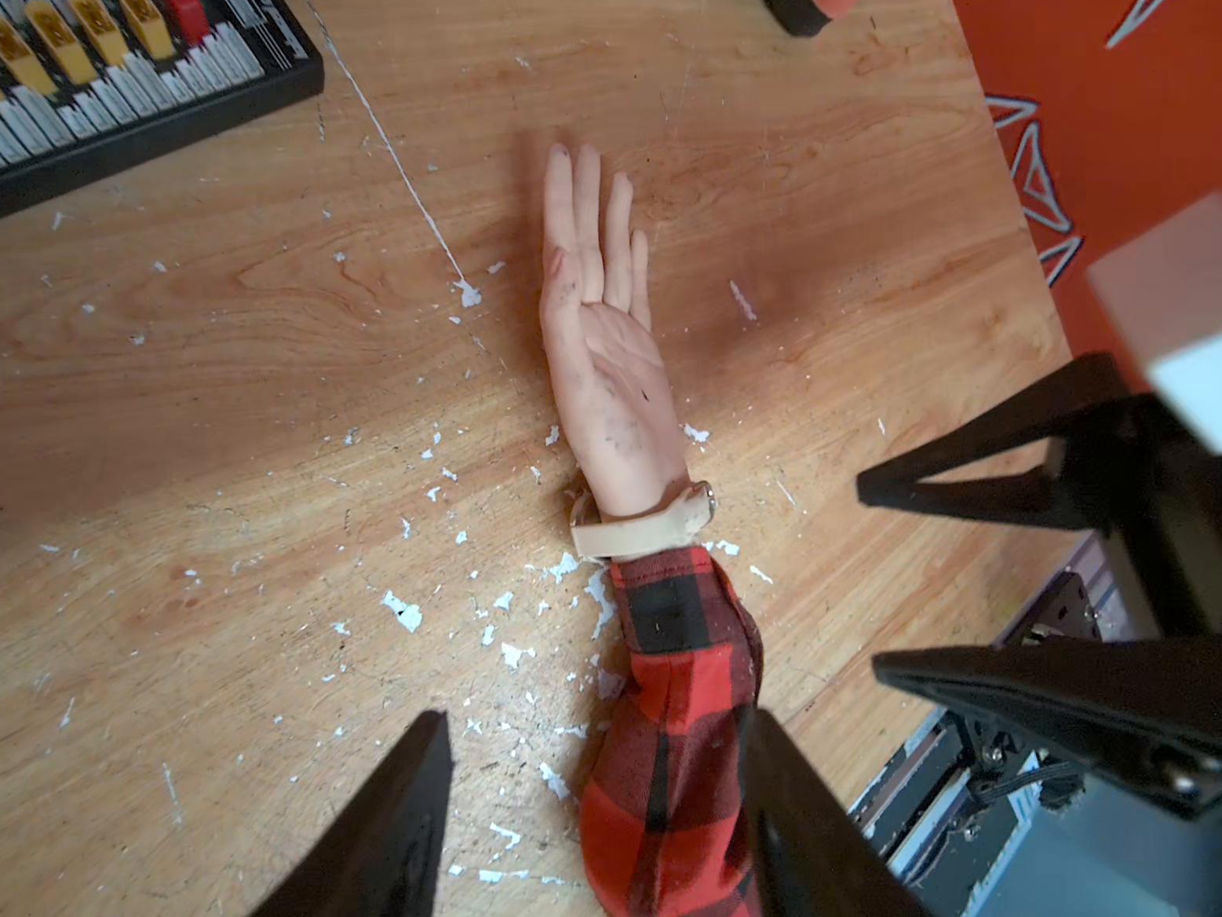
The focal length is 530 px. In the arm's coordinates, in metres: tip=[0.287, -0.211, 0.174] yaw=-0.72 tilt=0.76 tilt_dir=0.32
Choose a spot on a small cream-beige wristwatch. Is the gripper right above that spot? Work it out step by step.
Small cream-beige wristwatch: pixel (628, 538)
Where the gripper would land: (439, 616)
Offset right in the image ≈ 0.076 m
Offset up in the image ≈ 0.032 m
Image right, in the arm's axes = (cos(yaw), sin(yaw)) = (cos(-0.72), sin(-0.72)) = (0.752, -0.659)
Image up, in the arm's axes = (-sin(yaw), cos(yaw)) = (0.659, 0.752)
Move = offset right * image right + offset up * image up = 0.076 * (0.752, -0.659) + 0.032 * (0.659, 0.752) = (0.078, -0.026) m
Goal = tip + move = (0.287, -0.211) + (0.078, -0.026) = (0.365, -0.237) m
Length of the move = sqrt(0.078^2 + (-0.026)^2) = 0.082 m
Lined up (within 0.02 m)? 0.082 >= 0.02, so no
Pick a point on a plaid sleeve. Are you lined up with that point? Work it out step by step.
Plaid sleeve: pixel (659, 807)
Where the gripper would land: (439, 616)
Offset right in the image ≈ 0.085 m
Offset up in the image ≈ -0.071 m
Image right, in the arm's axes = (cos(yaw), sin(yaw)) = (cos(-0.72), sin(-0.72)) = (0.752, -0.659)
Image up, in the arm's axes = (-sin(yaw), cos(yaw)) = (0.659, 0.752)
Move = offset right * image right + offset up * image up = 0.085 * (0.752, -0.659) + (-0.071) * (0.659, 0.752) = (0.017, -0.109) m
Goal = tip + move = (0.287, -0.211) + (0.017, -0.109) = (0.304, -0.320) m
Length of the move = sqrt(0.017^2 + (-0.109)^2) = 0.110 m
Lined up (within 0.02 m)? 0.110 >= 0.02, so no
